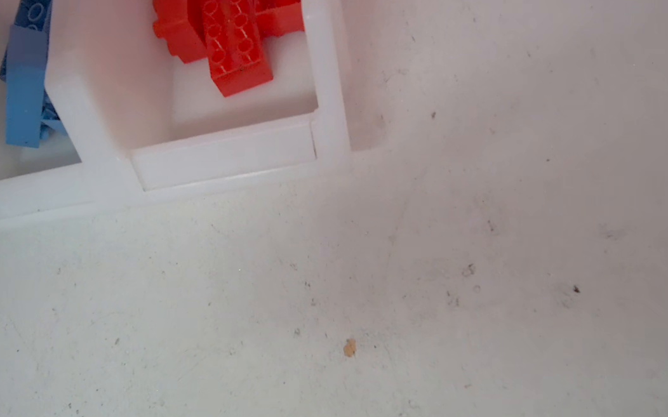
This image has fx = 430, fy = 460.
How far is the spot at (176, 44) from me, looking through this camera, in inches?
9.8in
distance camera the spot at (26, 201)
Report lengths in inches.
8.5in
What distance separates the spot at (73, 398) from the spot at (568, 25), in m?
0.318m
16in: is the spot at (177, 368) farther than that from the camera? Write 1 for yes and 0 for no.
0
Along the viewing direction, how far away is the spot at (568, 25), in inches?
9.0in
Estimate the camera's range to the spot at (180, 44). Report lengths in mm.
250mm
